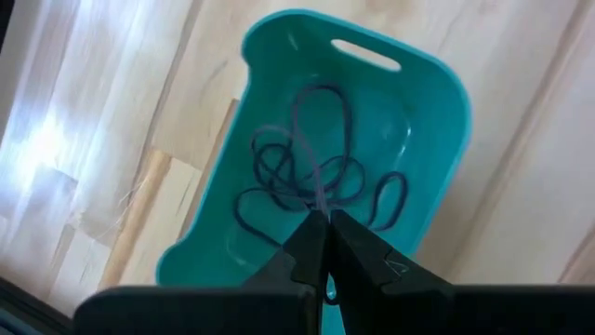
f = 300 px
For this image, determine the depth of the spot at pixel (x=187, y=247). Seen from the camera, the spot at pixel (x=187, y=247) lies at a depth of 16.2 cm.
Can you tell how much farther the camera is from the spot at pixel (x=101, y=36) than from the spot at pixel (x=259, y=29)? Compared with the spot at pixel (x=259, y=29), the spot at pixel (x=101, y=36) is farther from the lens by 8.0 cm.
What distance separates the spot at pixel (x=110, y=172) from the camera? Relative to the camera, the spot at pixel (x=110, y=172) sits at a depth of 21.5 cm.
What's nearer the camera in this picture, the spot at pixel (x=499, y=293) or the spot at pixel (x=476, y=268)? Of the spot at pixel (x=499, y=293) and the spot at pixel (x=476, y=268), the one in front from the camera's view is the spot at pixel (x=499, y=293).
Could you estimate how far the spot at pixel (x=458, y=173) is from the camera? The spot at pixel (x=458, y=173) appears at a camera distance of 17.4 cm.
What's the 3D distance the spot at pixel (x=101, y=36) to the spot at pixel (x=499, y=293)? The straight-line distance between the spot at pixel (x=101, y=36) and the spot at pixel (x=499, y=293) is 26.2 cm.
